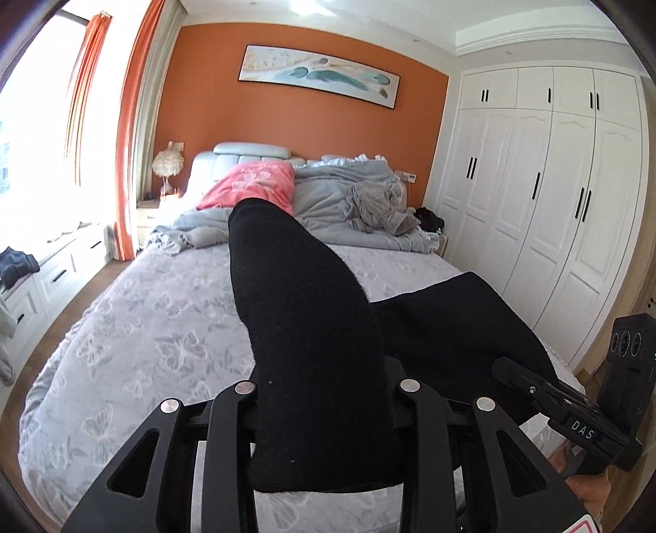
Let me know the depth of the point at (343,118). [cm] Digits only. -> 200.6
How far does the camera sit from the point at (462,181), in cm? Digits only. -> 215.9
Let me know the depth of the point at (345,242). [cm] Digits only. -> 146.4
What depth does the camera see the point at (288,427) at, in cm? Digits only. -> 6.2
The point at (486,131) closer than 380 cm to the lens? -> yes
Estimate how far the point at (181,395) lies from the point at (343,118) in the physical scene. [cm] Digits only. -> 235.3
